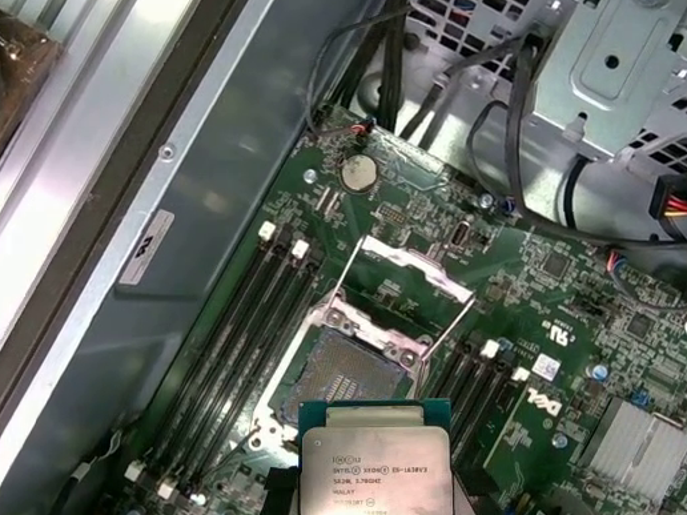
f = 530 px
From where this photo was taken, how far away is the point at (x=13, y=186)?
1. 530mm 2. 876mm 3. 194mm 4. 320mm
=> 4.
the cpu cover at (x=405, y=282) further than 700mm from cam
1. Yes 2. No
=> 2.
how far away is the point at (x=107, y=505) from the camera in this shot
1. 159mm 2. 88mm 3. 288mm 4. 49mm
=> 3.
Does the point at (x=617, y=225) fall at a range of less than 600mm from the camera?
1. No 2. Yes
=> 2.
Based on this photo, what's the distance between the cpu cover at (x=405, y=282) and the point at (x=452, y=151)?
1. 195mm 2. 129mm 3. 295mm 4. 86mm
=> 4.
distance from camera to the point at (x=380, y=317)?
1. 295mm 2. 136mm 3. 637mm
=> 1.
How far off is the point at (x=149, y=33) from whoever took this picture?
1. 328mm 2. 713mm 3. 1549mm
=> 1.
